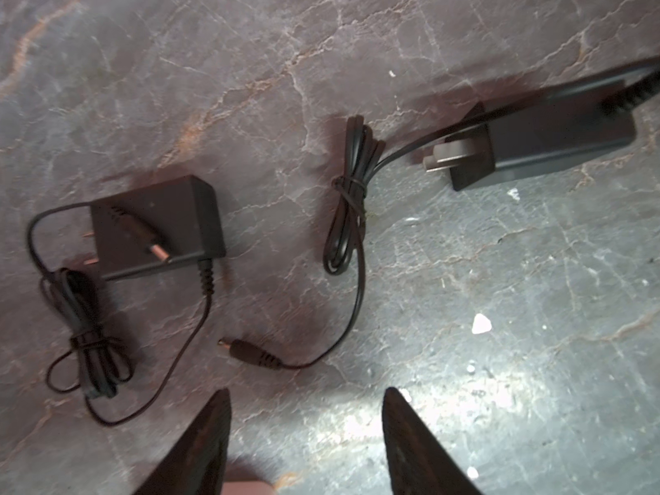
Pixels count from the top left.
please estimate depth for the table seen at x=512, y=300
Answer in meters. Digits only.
0.138
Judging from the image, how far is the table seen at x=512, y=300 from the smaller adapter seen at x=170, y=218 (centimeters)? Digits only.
15.9
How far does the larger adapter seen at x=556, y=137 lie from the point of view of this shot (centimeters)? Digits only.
10.9
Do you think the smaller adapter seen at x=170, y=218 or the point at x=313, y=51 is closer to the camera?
smaller adapter seen at x=170, y=218
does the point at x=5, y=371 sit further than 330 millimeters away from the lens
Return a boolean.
false
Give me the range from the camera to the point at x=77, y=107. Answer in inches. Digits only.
5.6
